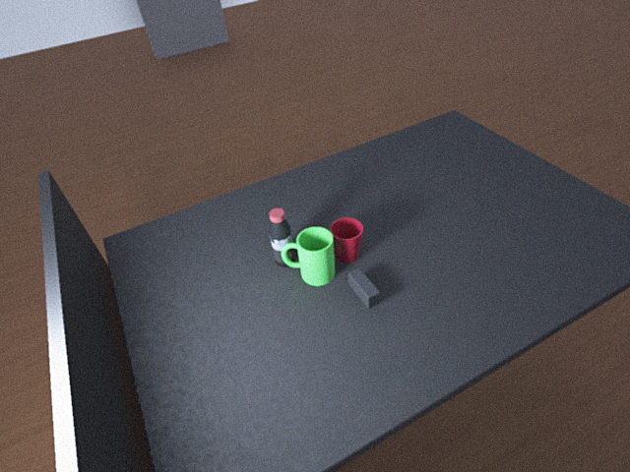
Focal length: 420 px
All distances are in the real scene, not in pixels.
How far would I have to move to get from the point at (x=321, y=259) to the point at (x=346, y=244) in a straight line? Roughly 0.07 metres.
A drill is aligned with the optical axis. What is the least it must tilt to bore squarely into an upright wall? Roughly 44 degrees.
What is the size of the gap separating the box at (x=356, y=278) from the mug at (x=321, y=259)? Roughly 0.04 metres.
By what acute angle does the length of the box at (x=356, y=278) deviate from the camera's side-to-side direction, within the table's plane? Roughly 62 degrees.
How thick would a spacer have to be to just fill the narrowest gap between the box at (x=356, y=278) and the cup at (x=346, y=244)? Roughly 0.04 metres.
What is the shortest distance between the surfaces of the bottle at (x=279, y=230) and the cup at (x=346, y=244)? Roughly 0.08 metres.
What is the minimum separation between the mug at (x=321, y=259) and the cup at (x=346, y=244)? Roughly 0.01 metres.
